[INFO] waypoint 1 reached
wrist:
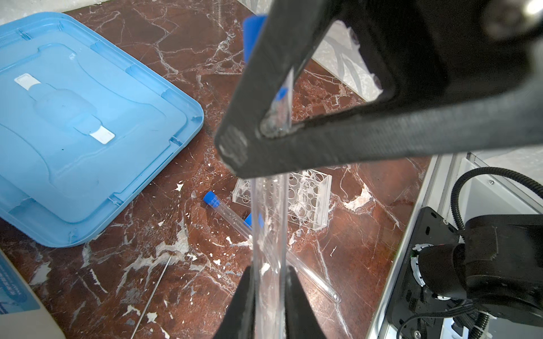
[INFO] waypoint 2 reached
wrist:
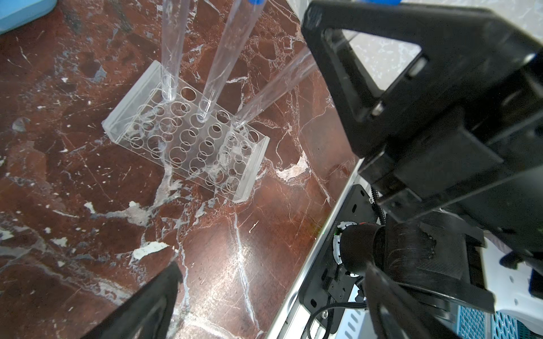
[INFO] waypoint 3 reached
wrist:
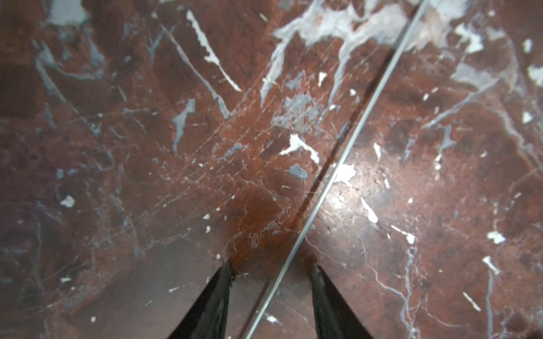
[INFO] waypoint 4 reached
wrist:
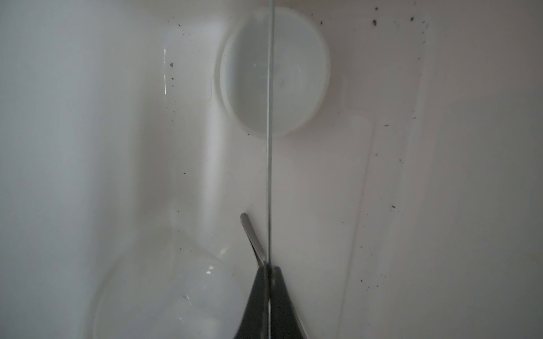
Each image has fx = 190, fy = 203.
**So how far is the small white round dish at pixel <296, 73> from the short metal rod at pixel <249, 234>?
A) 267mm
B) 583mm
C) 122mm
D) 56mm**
C

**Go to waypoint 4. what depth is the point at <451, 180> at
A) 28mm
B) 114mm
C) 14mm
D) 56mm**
B

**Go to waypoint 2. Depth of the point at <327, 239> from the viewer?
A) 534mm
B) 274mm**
B

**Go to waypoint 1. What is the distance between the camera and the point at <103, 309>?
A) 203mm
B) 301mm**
A

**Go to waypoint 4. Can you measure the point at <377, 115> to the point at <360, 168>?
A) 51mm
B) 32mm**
B

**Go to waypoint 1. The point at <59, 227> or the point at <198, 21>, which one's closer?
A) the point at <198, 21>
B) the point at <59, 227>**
B

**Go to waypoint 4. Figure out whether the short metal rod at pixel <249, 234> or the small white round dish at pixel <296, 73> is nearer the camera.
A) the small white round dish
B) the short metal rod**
A

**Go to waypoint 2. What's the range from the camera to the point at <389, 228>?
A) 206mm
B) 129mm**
A

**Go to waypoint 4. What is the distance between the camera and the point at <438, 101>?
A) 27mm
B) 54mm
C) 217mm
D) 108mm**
D

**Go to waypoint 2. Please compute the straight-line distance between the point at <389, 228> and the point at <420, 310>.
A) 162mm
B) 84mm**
A

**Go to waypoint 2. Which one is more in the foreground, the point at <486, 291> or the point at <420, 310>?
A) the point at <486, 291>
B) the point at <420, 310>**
B

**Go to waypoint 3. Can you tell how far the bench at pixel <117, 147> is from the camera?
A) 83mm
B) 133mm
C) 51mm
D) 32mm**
A

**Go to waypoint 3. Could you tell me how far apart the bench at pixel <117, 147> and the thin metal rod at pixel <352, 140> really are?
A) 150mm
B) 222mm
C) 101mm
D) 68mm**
C

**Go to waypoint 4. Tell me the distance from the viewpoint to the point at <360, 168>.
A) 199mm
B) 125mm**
B

